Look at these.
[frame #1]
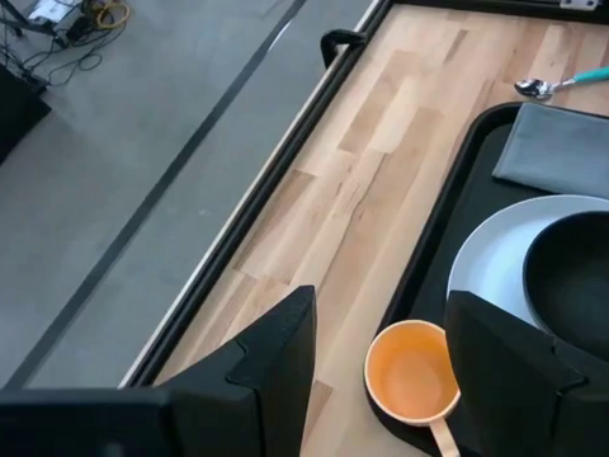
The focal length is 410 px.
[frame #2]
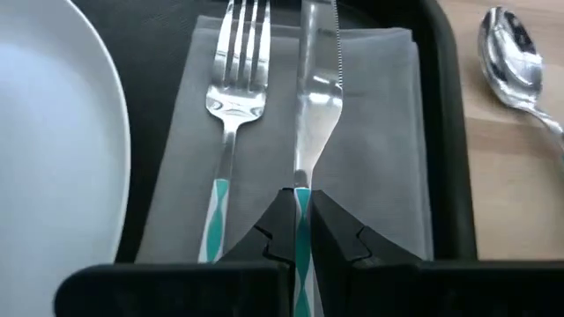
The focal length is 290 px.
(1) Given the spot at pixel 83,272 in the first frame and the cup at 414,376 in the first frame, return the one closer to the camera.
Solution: The cup at 414,376 in the first frame
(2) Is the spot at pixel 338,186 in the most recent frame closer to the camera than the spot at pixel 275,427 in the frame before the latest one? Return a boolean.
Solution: False
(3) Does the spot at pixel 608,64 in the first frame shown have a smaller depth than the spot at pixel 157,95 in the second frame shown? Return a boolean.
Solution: False
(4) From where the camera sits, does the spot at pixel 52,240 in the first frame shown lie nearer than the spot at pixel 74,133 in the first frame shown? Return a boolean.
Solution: True
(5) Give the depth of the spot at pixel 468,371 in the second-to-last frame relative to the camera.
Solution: 0.086 metres
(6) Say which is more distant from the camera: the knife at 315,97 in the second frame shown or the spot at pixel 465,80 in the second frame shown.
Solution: The spot at pixel 465,80 in the second frame shown
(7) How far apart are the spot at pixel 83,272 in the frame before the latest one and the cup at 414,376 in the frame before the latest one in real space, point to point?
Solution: 1.761 metres
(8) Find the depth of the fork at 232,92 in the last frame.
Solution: 0.141 metres
